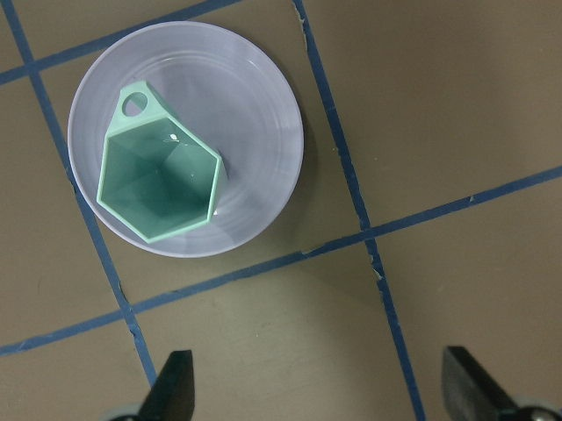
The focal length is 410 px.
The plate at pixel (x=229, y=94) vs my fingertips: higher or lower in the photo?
higher

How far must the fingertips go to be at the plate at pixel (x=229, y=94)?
12.3 inches

